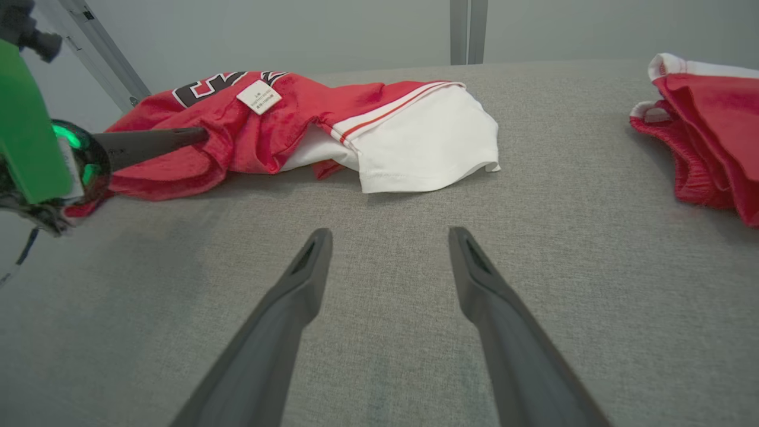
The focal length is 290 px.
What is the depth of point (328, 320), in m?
0.192
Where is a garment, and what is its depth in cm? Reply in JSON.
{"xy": [702, 119], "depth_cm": 18.0}
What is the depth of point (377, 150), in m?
0.237
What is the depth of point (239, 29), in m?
0.734
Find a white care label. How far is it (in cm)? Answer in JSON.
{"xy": [259, 96], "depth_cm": 25.2}
